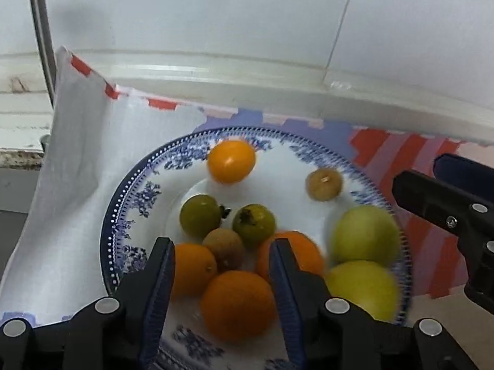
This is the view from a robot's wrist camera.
(1) Were the blue-and-white plate seen at <128, 224> exchanged with an item placed at the very middle of the picture, in which direction, right or left, would the item be carried?
Solution: left
(2) If this photo were flipped left-to-right, on which side would the blue-and-white plate seen at <128, 224> appear, left or right?
Solution: right
